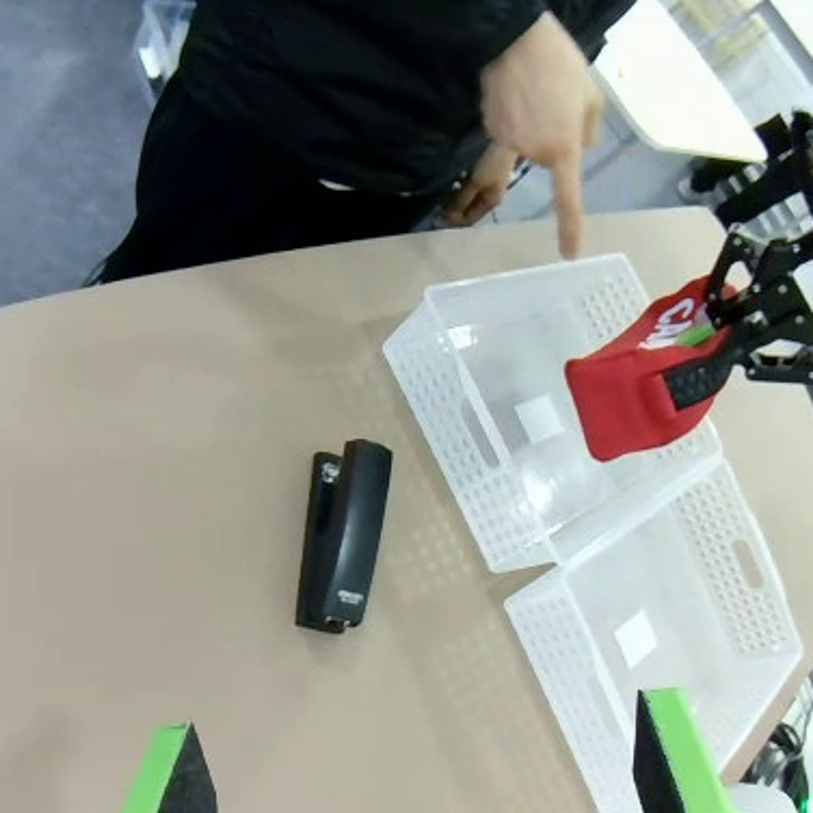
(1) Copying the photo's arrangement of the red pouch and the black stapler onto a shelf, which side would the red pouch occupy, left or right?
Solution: right
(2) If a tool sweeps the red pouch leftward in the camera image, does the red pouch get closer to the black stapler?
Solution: yes
